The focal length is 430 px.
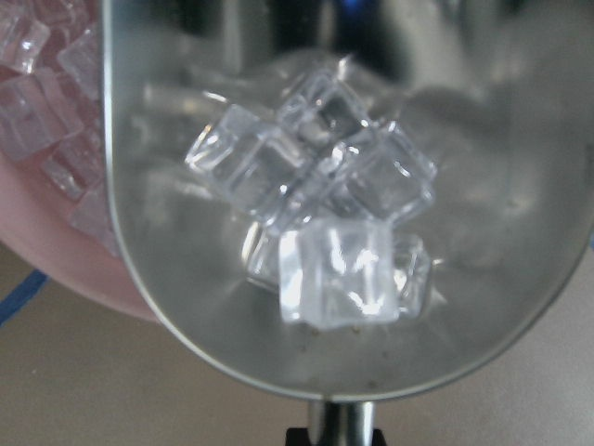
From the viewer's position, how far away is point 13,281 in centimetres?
23.7

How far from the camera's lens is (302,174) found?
0.353 ft

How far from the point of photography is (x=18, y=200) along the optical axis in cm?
16.2

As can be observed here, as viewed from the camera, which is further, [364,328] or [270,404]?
[270,404]

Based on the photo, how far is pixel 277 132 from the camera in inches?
4.20

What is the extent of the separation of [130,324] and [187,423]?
0.258ft

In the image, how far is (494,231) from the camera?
4.33 inches

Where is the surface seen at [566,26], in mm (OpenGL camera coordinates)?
(64, 47, -102)

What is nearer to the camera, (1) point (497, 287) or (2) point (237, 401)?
(1) point (497, 287)

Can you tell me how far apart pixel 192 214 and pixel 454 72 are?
0.258 feet

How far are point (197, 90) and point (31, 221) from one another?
9.9cm

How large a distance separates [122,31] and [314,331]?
0.264ft

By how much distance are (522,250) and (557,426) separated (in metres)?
0.311

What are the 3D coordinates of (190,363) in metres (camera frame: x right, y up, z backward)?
(-0.067, -0.089, -0.269)

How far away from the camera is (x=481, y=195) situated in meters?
0.112

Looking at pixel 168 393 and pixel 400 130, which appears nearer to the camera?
pixel 400 130

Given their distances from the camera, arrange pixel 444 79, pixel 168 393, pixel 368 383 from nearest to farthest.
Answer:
pixel 368 383 < pixel 444 79 < pixel 168 393

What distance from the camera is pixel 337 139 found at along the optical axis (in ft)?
0.363

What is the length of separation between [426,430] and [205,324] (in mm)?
276

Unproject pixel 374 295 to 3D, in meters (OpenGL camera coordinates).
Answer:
(0.018, -0.018, -0.103)

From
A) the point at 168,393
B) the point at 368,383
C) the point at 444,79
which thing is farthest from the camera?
the point at 168,393

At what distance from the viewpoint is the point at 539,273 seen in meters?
0.103

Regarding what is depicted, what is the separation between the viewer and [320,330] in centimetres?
10.2
